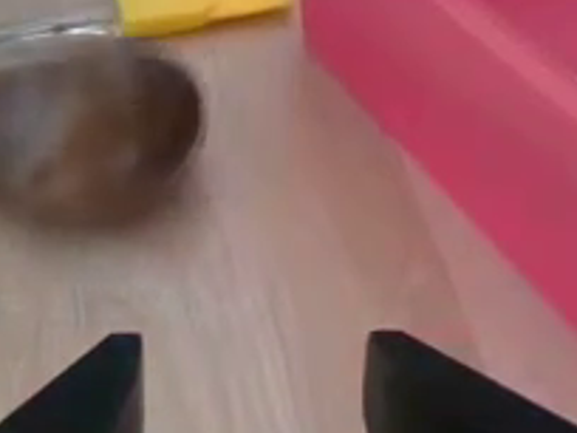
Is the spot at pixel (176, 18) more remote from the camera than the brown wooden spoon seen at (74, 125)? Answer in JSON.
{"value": true}
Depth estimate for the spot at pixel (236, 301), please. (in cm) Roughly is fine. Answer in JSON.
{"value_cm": 23}
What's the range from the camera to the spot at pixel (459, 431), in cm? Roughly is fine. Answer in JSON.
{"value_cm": 8}
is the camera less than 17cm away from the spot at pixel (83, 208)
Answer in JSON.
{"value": false}
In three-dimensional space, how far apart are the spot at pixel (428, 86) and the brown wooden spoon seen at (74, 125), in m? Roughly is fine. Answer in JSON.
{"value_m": 0.10}
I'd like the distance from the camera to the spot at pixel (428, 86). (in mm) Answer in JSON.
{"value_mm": 246}
